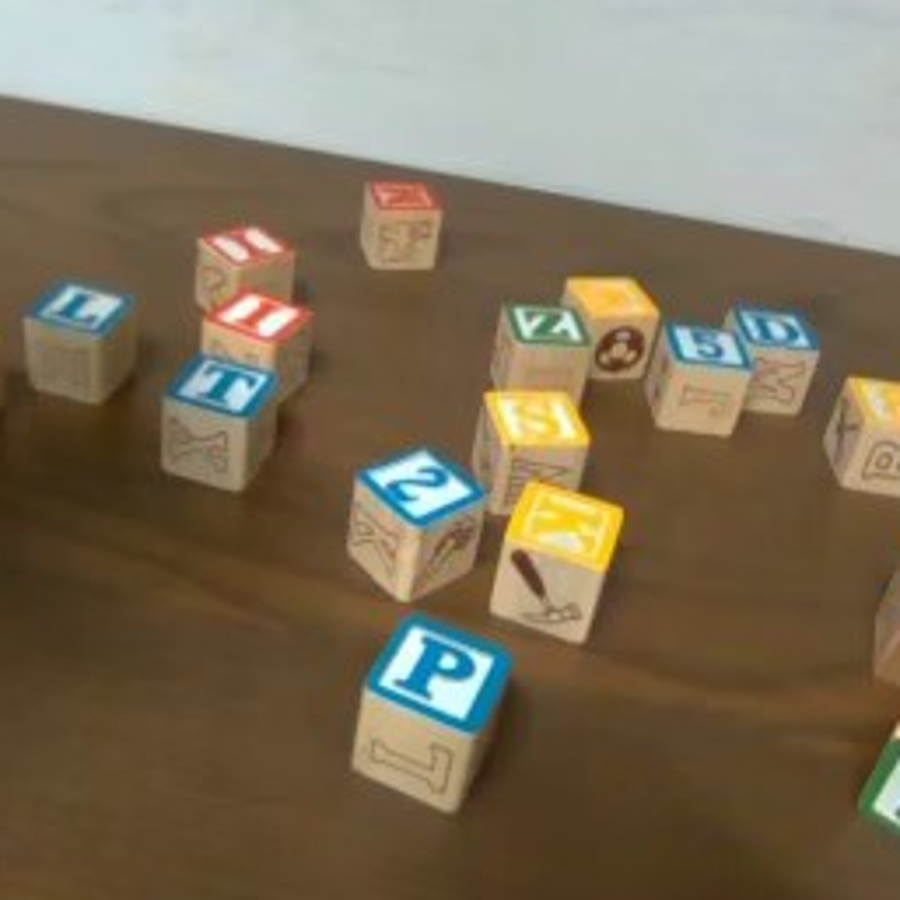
Q: Looking at the cube located at [446, 667], how wide is it (cm)?
A: approximately 3.2 cm
Q: How far off is the cube located at [446, 667] from whoever took this picture (cm)?
A: approximately 27.8 cm
